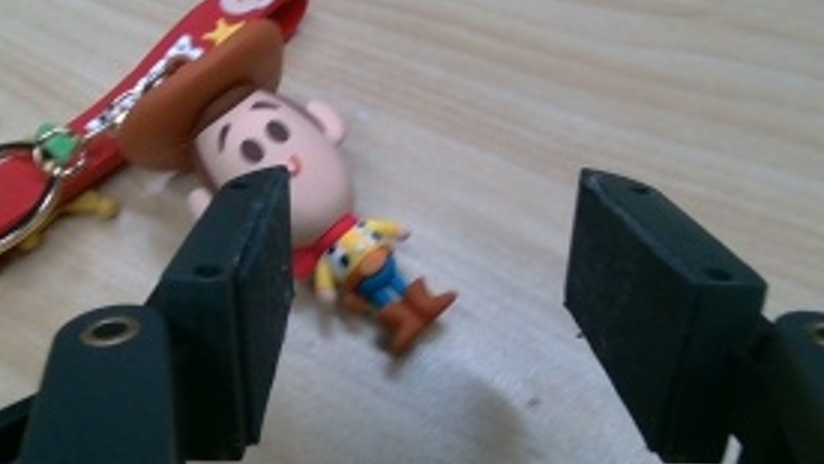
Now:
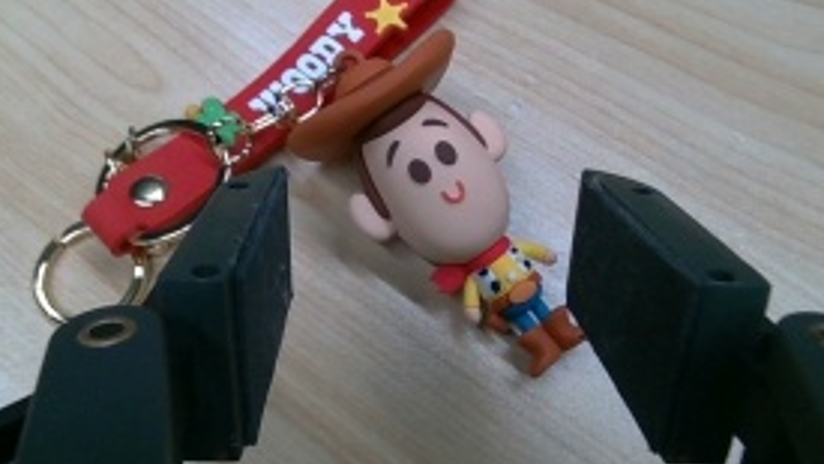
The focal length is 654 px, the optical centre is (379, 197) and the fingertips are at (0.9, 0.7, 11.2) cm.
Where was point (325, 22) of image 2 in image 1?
[164, 46]
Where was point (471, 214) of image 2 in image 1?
[311, 188]
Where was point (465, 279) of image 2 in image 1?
[316, 262]
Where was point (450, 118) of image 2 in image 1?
[283, 103]
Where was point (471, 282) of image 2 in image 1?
[322, 264]
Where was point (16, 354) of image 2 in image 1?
out of view
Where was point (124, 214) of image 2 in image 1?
out of view
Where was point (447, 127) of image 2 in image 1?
[278, 109]
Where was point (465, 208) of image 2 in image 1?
[303, 181]
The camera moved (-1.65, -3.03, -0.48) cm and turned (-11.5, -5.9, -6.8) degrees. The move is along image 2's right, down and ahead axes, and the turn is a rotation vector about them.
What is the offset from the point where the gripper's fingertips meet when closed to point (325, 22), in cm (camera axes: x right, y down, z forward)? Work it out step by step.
Same point in image 1: (164, 46)
Lens distortion: small
Corrected for the turn = (164, 46) rotated by (11.5, 5.9, 6.8) degrees = (252, -117)
Disparity in y = -117 − 22 = -139 px
Pixels from centre = -117 − 197 = -314 px
Depth = (focal length × move down − pixels from centre × move ahead) / disparity = (654 × (-3.03) − (-314) × (-0.48)) / (-139) = (-1981.62 − 150.72) / (-139) = -2132.34 / (-139) = 15.3 cm
Right of the camera = (x − centre x) × depth / focal length = (325 − 379) × 15.3 / 654 = -1.3 cm
Down from the camera = (y − centre y) × depth / focal length = (22 − 197) × 15.3 / 654 = -4.1 cm
From the fingertips = (right, down, depth) − fingertips = (-1.3, -4.1, 15.3) − (0.9, 0.7, 11.2) = (-2.2, -4.8, 4.1) cm
Between the fingers? no
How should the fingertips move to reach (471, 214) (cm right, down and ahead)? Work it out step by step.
Same point in image 1: (311, 188)
Lens distortion: small
Corrected for the turn = (311, 188) rotated by (11.5, 5.9, 6.8) degrees = (387, 51)
Disparity in y = 51 − 214 = -163 px
Pixels from centre = 51 − 197 = -146 px
Depth = (focal length × move down − pixels from centre × move ahead) / disparity = (654 × (-3.03) − (-146) × (-0.48)) / (-163) = (-1981.62 − 70.08) / (-163) = -2051.7 / (-163) = 12.6 cm
Right of the camera = (x − centre x) × depth / focal length = (471 − 379) × 12.6 / 654 = 1.8 cm
Down from the camera = (y − centre y) × depth / focal length = (214 − 197) × 12.6 / 654 = 0.3 cm
From the fingertips = (right, down, depth) − fingertips = (1.8, 0.3, 12.6) − (0.9, 0.7, 11.2) = (0.9, -0.4, 1.4) cm
Between the fingers? maybe
